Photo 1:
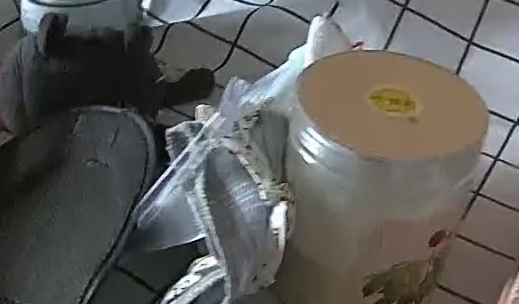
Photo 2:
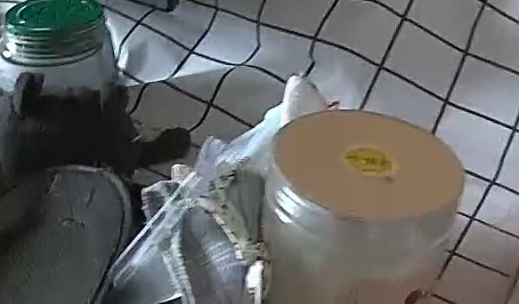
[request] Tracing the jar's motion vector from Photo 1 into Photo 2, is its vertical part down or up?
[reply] down
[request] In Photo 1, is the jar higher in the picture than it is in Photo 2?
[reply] yes
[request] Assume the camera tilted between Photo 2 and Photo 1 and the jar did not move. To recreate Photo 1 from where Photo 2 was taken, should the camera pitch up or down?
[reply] down
